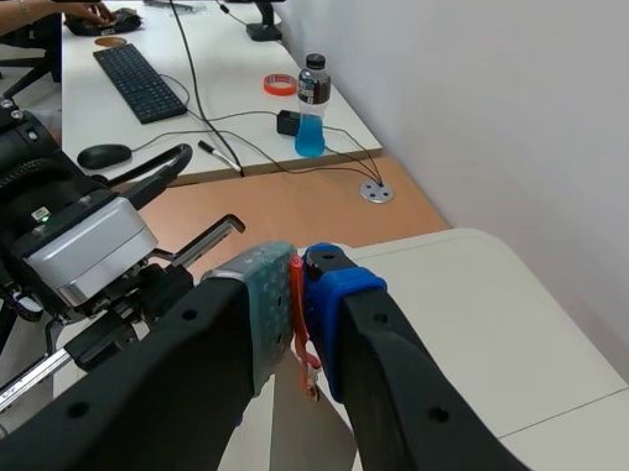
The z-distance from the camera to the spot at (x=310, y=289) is 117 mm.
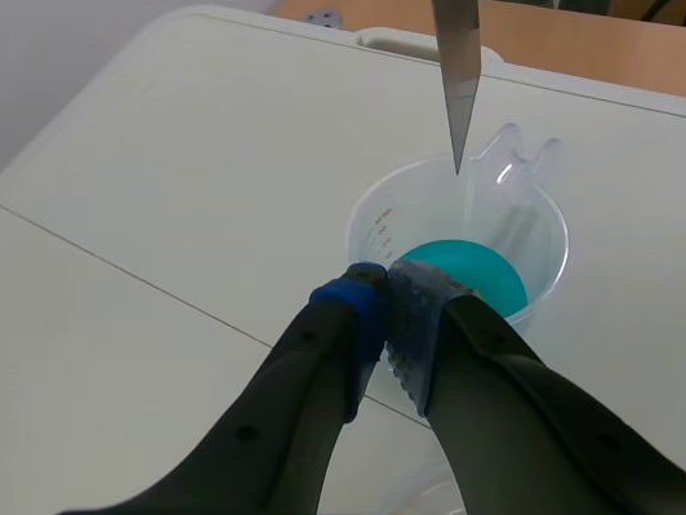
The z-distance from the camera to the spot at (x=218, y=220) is 363 mm.
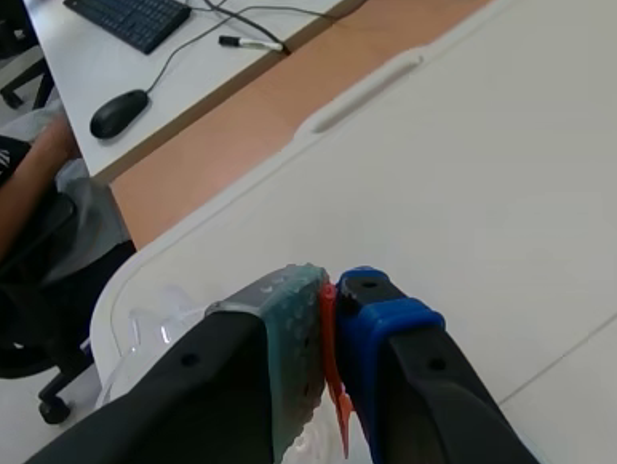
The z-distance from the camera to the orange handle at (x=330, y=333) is 124 mm.
